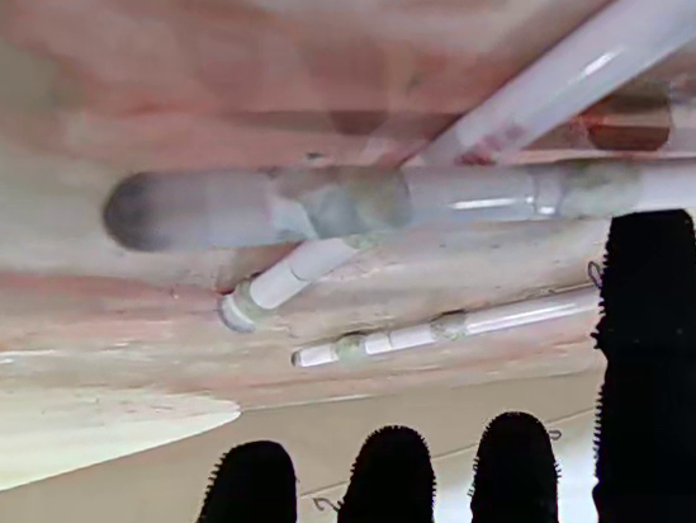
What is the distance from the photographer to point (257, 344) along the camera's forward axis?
279mm

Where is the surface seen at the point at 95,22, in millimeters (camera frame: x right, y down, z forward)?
(-24, -24, 78)

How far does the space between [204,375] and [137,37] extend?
0.916 ft

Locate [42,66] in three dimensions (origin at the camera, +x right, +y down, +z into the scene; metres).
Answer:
(-0.032, -0.021, 0.085)

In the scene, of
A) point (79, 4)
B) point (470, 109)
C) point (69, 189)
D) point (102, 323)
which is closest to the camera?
point (79, 4)

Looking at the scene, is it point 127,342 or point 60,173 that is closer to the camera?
point 60,173

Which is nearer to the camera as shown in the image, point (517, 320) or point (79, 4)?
point (79, 4)

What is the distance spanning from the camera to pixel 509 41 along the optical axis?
81 mm

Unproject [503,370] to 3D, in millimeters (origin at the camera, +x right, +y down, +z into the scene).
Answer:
(112, 78, 488)

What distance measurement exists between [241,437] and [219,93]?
46.8 cm

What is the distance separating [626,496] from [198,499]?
1.477ft

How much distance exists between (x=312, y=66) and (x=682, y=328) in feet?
0.23

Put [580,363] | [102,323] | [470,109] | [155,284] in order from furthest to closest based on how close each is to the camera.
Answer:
[580,363]
[102,323]
[155,284]
[470,109]

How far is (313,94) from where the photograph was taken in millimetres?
92

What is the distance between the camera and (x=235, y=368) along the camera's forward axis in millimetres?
336

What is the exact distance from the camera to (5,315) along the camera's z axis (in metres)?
0.20

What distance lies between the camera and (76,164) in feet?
0.36

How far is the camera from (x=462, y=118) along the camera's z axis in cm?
9.9

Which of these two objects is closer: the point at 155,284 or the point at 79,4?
the point at 79,4

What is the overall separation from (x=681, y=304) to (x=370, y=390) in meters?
0.43

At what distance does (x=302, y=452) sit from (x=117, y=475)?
0.401 feet

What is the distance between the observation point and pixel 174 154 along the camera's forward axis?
0.11m

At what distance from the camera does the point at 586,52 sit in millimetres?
76
